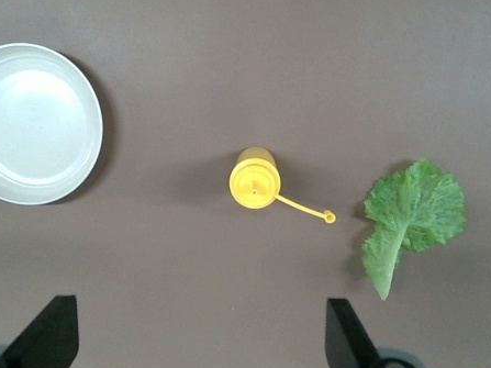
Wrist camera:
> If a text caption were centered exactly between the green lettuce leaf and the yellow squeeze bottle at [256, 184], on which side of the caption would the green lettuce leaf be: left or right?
right
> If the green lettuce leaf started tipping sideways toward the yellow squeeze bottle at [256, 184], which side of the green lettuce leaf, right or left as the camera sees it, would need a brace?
left
